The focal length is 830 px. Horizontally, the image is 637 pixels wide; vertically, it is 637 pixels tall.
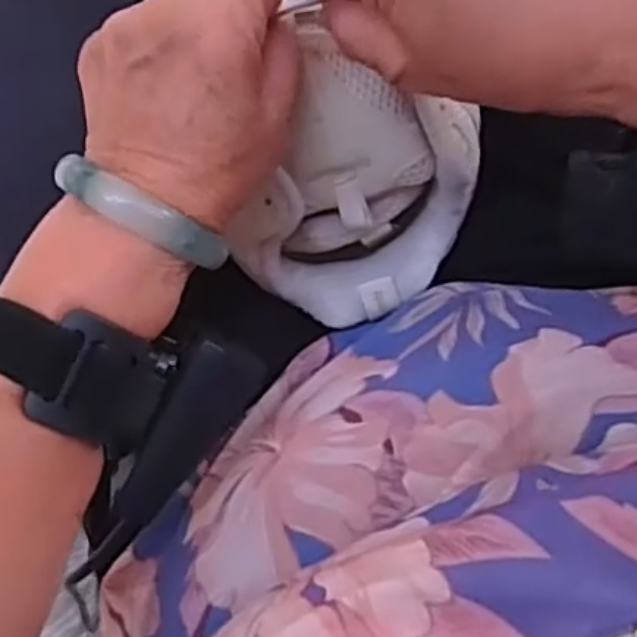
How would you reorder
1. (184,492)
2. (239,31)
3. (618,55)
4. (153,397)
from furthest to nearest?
(184,492)
(153,397)
(239,31)
(618,55)

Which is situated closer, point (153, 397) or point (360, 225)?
point (153, 397)

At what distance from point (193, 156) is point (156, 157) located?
12 mm

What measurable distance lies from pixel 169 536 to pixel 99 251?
0.499 ft

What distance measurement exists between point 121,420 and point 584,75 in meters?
0.18

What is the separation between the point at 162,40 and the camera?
0.847ft

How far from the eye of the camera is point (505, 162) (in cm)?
37.2

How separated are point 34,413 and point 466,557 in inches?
5.04

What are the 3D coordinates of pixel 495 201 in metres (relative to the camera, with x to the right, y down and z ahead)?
(0.077, -0.053, 0.377)

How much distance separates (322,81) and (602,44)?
0.13 m

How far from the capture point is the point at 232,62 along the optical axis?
261 mm

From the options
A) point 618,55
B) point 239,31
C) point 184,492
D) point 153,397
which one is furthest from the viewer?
point 184,492

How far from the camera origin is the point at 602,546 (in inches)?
8.92

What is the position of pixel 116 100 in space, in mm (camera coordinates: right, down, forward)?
(-69, -75, 274)

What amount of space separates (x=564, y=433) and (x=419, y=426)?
0.05 metres

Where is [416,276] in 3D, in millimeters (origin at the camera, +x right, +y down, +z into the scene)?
(41, -20, 374)

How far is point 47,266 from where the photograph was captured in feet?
0.85

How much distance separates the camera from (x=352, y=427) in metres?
0.32

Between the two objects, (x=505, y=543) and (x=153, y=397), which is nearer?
(x=505, y=543)

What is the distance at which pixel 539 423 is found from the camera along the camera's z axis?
0.29 meters

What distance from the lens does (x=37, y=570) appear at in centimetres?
26.0

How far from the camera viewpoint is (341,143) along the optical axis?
13.43 inches

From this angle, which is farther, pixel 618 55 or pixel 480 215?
pixel 480 215
